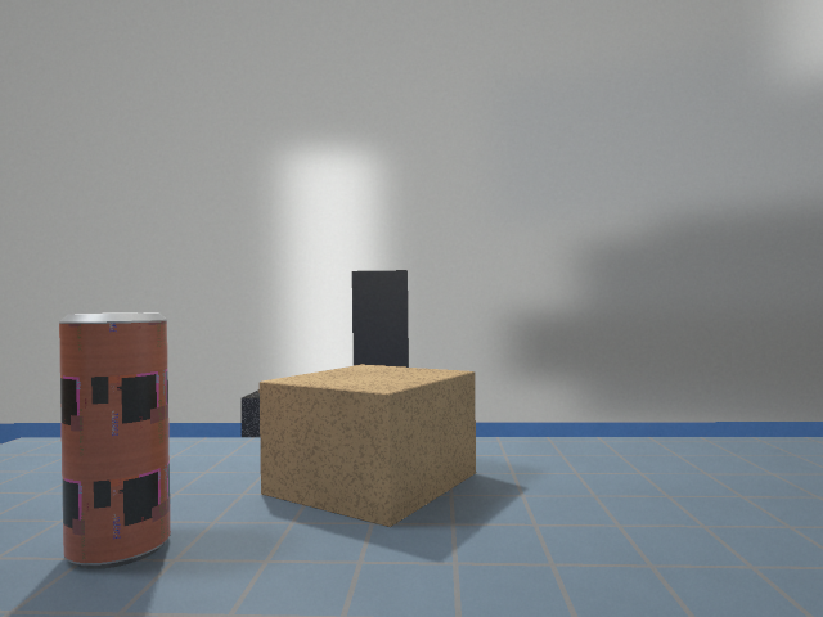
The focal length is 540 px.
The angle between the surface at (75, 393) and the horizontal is 90°.
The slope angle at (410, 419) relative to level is 90°.
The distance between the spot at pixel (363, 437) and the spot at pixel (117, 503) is 0.138 m.
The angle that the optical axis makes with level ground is 0°.
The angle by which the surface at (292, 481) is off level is 90°.
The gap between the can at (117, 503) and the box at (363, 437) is 0.076 m.
